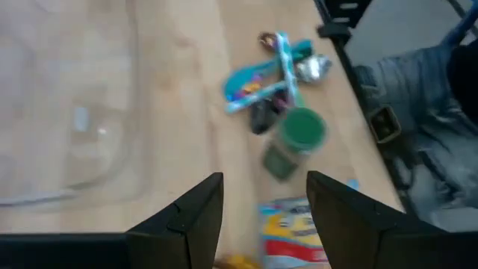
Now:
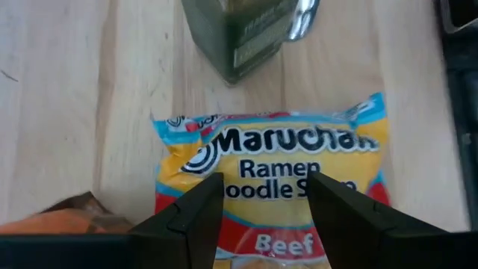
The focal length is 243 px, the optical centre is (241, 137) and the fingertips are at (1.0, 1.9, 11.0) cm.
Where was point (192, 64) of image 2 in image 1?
[260, 175]
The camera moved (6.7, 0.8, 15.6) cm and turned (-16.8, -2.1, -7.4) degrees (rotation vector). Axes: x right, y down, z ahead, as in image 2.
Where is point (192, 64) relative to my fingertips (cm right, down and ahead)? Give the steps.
Same point in image 1: (260, 175)
Lens distortion: small
Corrected for the turn = (260, 175) rotated by (16.8, 2.1, 7.4) degrees = (269, 106)
Parallax in x = 269 - 192 = 77 px
Pixels from centre = 269 - 241 = 28 px
Depth = (focal length * move right - pixels from centre * move ahead) / parallax = (243 * 6.7 - 28 * 15.6) / 77 = (1628.1 - 436.8) / 77 = 1191.3 / 77 = 15.5 cm
Right of the camera = (x - centre x) * depth / focal length = (192 - 241) * 15.5 / 243 = -3.1 cm
Down from the camera = (y - centre y) * depth / focal length = (64 - 137) * 15.5 / 243 = -4.7 cm
Offset = (right, down, depth) - fingertips = (-3.1, -4.7, 15.5) - (1.0, 1.9, 11.0) = (-4.1, -6.6, 4.5) cm
Between the fingers? no
